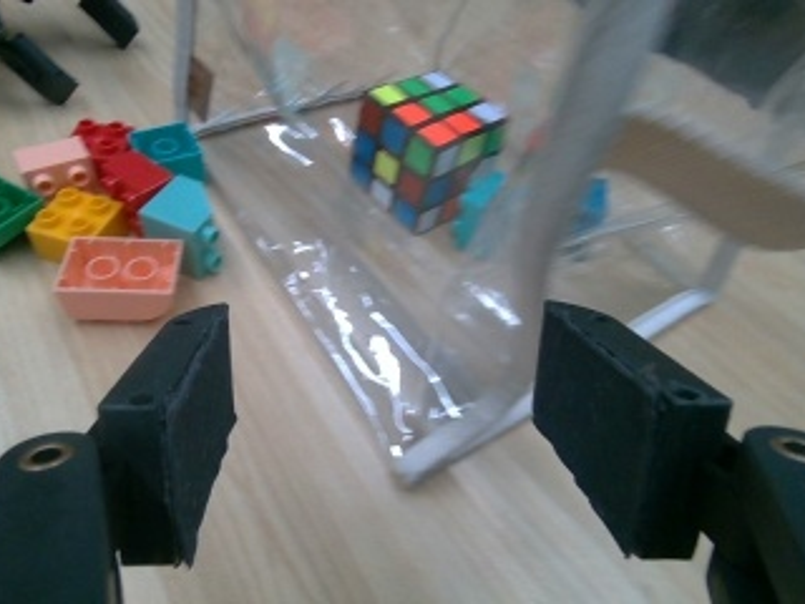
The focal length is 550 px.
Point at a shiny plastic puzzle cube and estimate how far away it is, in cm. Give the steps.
Pixel: (431, 127)
Opposite edges: (379, 202), (460, 84)
Apparent span = √((460 − 379)² + (202 − 84)²) = 143 px
Physical span ≈ 7.4 cm
Depth = focal length × physical span / apparent span = 550 × 7.4 / 143 = 28.5 cm
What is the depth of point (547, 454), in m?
0.220
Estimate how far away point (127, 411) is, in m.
0.066
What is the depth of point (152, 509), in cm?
6.9
